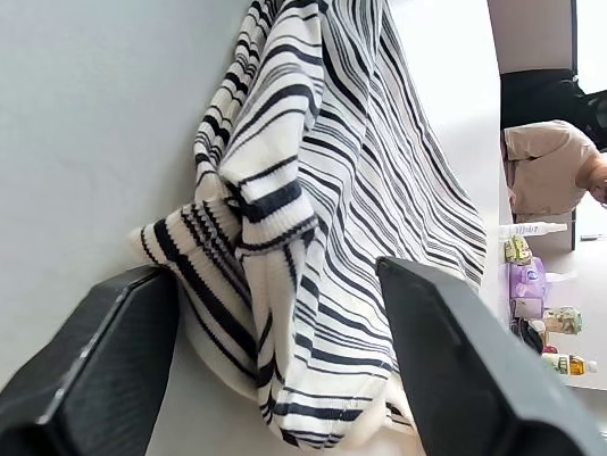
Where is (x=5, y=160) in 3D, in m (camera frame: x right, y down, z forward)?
(-0.062, -0.014, 0.069)

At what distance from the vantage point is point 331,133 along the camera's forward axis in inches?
5.43

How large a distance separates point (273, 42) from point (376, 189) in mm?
97

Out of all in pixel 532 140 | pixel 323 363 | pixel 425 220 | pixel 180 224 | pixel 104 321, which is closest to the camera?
pixel 104 321

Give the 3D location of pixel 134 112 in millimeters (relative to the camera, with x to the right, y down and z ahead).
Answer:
(-45, -31, 91)

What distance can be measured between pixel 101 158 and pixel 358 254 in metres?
0.11

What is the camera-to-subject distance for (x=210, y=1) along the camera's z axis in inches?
4.69

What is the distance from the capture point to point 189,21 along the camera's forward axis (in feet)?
0.36

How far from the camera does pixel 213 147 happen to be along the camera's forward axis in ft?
0.31

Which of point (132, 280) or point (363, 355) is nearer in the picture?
point (132, 280)

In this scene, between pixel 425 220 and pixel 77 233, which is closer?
pixel 77 233

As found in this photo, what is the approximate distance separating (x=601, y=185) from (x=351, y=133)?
1587 mm

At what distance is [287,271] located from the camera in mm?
78

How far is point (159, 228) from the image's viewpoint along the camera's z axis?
0.08 m

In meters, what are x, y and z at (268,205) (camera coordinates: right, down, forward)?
(-0.008, -0.005, 0.077)

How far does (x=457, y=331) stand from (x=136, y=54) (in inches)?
4.04

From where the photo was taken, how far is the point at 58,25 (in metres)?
0.08

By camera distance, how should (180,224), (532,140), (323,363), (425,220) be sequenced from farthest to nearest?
1. (532,140)
2. (425,220)
3. (323,363)
4. (180,224)

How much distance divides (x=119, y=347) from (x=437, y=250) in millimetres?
233

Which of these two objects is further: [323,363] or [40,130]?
[323,363]

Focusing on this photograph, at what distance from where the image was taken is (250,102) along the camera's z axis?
0.10 metres

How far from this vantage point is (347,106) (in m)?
0.14

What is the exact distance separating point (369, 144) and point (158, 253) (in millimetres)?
136
